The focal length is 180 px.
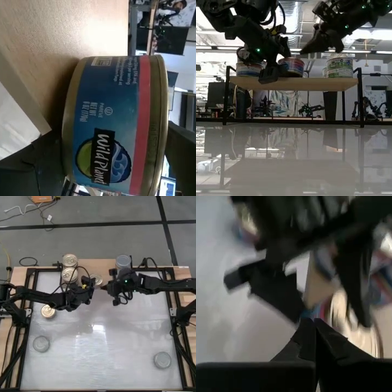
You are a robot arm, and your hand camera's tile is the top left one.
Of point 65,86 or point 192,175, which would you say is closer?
point 192,175

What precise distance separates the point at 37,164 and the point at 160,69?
0.228ft

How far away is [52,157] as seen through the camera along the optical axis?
0.07 m

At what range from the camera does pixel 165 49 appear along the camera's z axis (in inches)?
161.38

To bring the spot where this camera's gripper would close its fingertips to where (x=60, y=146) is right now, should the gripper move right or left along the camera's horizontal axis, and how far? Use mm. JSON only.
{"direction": "left", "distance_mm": 29}

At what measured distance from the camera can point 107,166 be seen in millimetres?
81

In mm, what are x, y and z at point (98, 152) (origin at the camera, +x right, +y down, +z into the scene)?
(0, 25, 80)

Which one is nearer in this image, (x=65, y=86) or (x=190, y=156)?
(x=190, y=156)

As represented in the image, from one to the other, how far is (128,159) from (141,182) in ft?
0.05

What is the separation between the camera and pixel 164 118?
77 mm

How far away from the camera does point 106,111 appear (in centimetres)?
8.2

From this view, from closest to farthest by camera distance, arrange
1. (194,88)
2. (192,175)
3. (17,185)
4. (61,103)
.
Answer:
1. (17,185)
2. (192,175)
3. (61,103)
4. (194,88)

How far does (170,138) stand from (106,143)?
0.116 ft

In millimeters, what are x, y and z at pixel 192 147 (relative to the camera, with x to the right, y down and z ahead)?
(40, 21, 73)

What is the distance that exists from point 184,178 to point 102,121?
0.151 ft

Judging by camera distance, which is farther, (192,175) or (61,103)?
(61,103)

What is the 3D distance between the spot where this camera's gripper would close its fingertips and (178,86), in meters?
5.29

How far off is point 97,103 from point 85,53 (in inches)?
2.02

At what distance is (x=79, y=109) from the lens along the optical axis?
83 mm

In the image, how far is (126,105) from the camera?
0.08 metres

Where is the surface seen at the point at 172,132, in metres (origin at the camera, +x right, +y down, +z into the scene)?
(0.038, 0.018, 0.089)

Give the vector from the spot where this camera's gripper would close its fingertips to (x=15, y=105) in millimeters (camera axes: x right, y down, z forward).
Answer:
(-142, -8, 172)

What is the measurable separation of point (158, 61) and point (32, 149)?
74 millimetres

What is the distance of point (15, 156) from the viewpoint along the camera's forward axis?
65 millimetres

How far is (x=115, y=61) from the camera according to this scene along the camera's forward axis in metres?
0.10

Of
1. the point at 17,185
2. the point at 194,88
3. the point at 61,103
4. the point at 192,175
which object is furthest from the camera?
the point at 194,88

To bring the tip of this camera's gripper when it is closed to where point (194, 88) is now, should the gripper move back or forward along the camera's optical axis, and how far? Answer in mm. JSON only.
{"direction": "forward", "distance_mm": 4688}
